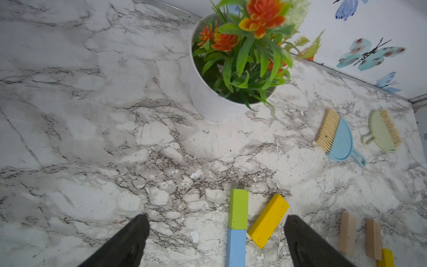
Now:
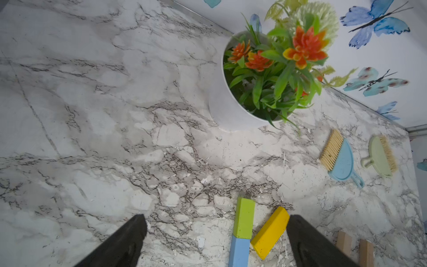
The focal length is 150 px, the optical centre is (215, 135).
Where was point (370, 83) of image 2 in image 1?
[364, 55]
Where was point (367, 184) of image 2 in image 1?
[370, 161]
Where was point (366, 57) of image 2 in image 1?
[356, 28]
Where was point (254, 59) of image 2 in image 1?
[220, 39]
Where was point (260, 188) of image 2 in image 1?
[254, 177]
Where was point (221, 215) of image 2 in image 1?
[215, 208]
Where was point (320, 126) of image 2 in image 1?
[314, 106]
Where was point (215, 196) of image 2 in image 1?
[207, 190]
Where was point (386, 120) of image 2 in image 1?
[386, 93]
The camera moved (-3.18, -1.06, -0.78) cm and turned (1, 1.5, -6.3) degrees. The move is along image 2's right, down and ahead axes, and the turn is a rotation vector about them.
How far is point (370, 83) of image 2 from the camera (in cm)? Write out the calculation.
Same point in image 1: (364, 55)
Lens distortion: small, but non-square pixels can throw off triangulation
Estimated depth ≈ 44.5 cm
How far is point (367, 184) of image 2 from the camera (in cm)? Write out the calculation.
Same point in image 1: (370, 161)
Lens distortion: small
With the camera's turn undone = (370, 161) rotated by (-1, -1.5, 6.3) degrees = (359, 179)
Parallax in x = 359 - 367 = -8 px, too small to triangulate
Estimated depth ≈ 42.8 cm
